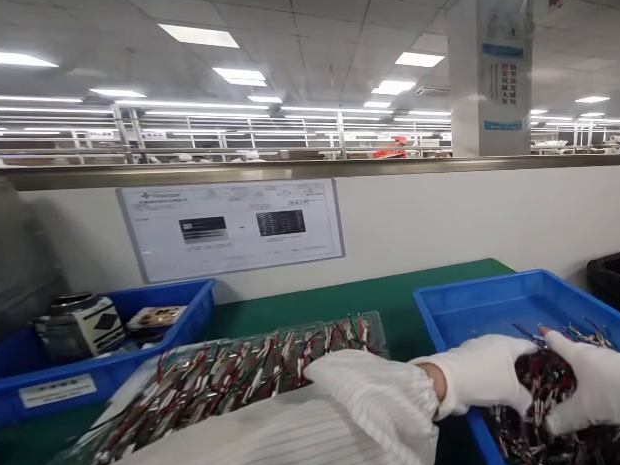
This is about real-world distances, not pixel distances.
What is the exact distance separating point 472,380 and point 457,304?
315 millimetres

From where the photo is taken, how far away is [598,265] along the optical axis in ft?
2.168

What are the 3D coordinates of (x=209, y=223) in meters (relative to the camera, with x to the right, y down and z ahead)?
(-0.157, -0.027, 0.706)

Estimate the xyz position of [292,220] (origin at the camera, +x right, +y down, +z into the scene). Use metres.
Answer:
(-0.029, -0.031, 0.698)

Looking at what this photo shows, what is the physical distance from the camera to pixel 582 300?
374 millimetres

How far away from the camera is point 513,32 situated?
1868 mm

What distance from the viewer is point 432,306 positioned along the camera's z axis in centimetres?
52.3

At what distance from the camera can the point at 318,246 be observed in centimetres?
71.2

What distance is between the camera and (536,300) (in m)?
0.484

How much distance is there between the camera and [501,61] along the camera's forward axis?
2.038 meters

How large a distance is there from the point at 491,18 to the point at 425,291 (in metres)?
2.724

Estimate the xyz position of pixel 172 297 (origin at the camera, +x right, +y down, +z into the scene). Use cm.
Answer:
(-20.1, 13.8, 72.5)

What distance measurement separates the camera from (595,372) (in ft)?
0.674

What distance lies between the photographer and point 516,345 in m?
0.263
